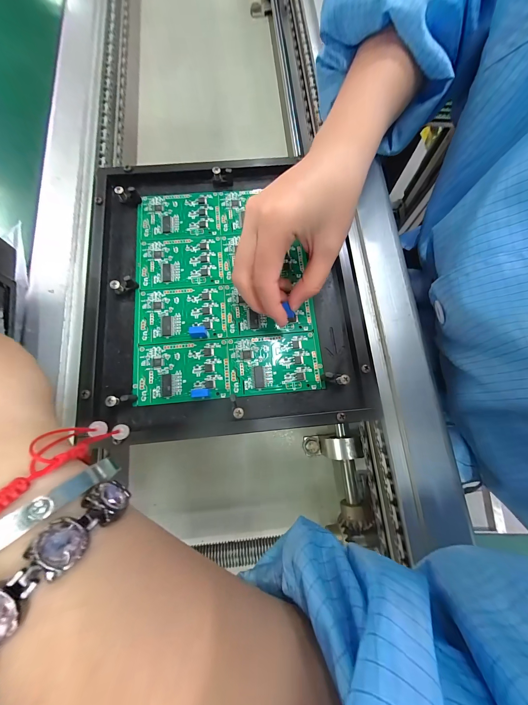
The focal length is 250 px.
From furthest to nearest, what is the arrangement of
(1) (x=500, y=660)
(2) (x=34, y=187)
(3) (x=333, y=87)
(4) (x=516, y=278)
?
(2) (x=34, y=187) > (3) (x=333, y=87) > (4) (x=516, y=278) > (1) (x=500, y=660)

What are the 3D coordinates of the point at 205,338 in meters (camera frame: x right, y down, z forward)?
(-0.050, -0.012, 0.214)

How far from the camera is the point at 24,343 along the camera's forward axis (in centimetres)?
19.8

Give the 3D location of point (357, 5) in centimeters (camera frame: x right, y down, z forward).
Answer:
(6.5, -24.1, 17.4)

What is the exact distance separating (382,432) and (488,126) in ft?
0.79

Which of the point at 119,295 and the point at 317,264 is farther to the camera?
the point at 119,295

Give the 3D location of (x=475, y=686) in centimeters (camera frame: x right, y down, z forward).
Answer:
(6.8, 10.8, 8.0)

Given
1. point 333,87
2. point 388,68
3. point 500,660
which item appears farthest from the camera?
point 333,87

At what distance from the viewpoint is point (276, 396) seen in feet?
0.67

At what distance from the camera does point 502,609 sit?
0.09 m

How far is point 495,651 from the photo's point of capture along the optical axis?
0.265ft

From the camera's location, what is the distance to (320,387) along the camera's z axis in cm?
20.5

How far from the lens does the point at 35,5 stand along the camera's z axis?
20.58 inches

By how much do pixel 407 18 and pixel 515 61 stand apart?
74mm

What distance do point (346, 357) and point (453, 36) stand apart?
0.25 m

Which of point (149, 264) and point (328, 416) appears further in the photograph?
point (149, 264)

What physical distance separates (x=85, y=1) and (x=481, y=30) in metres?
1.03

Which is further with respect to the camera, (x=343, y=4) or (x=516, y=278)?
(x=343, y=4)

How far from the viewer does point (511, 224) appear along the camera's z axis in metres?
0.15

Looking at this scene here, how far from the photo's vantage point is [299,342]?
21.3cm

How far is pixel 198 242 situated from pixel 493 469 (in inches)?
12.14

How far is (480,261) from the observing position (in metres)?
0.16

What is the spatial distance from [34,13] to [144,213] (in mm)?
773
